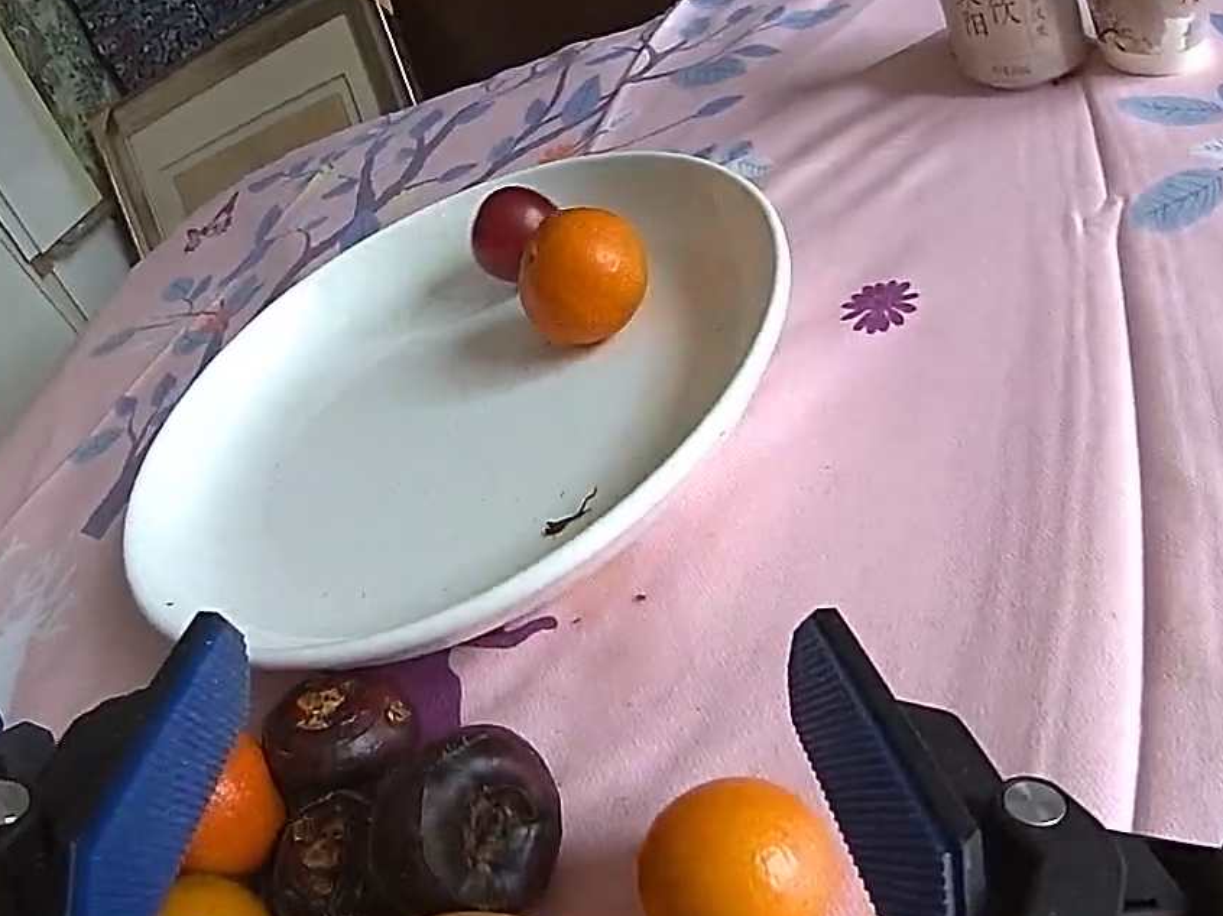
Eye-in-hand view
Against the big orange at 584,259, in depth from the camera, the dark chestnut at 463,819 is closer.
Toward the big orange at 584,259, the dark chestnut must move in the image in this vertical direction: up.
